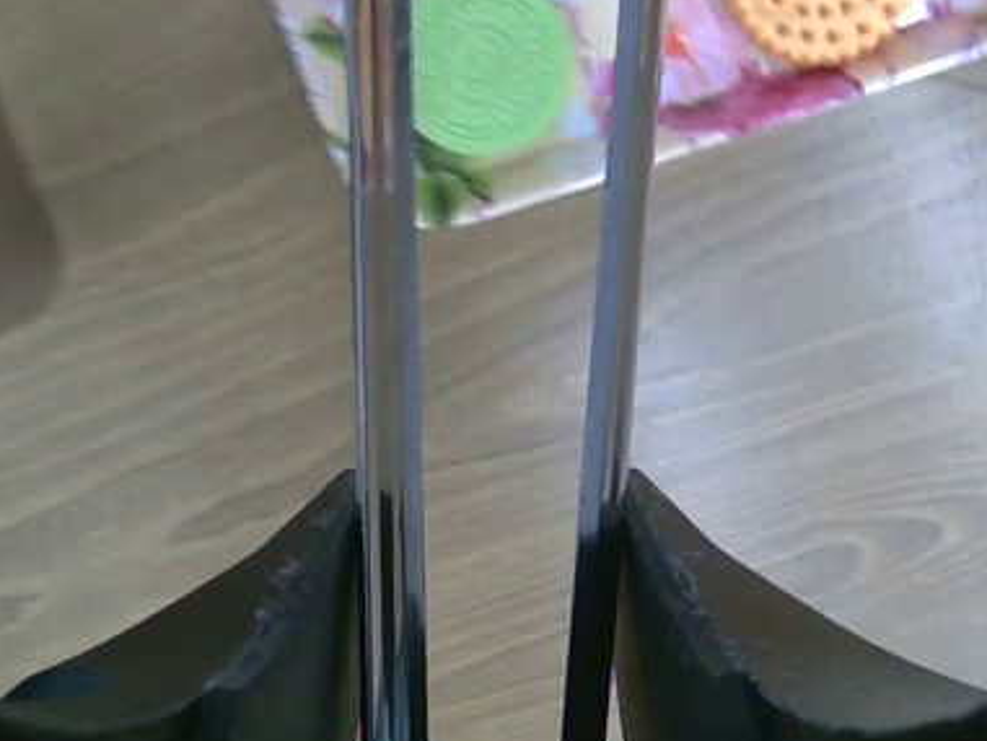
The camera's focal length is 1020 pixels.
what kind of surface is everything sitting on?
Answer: a wood-grain surface
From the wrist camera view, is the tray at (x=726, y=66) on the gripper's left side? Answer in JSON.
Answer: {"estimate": false}
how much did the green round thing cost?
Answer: can't tell from the photo
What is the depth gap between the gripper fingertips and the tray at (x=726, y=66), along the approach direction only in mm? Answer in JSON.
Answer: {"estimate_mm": 133}
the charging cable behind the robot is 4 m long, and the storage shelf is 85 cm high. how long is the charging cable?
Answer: the charging cable is 4 m long.
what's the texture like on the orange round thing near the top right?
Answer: it's dotted with lots of little dark holes.
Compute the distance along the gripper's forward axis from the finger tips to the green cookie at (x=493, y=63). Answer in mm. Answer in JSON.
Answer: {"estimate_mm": 130}
